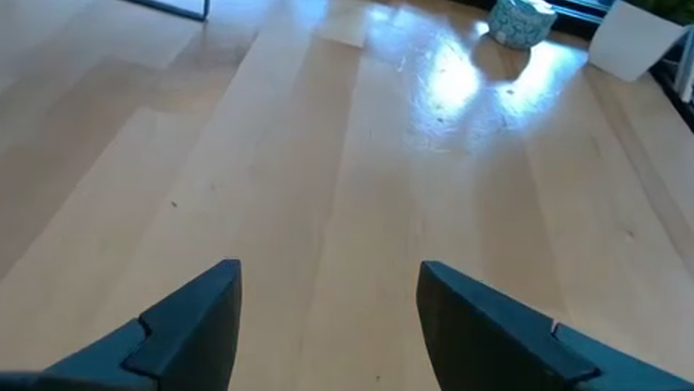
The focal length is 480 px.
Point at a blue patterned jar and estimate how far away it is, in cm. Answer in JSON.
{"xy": [521, 14], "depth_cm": 49.2}
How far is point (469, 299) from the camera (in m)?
0.082
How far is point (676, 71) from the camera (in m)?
0.525
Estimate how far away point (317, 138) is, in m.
0.340
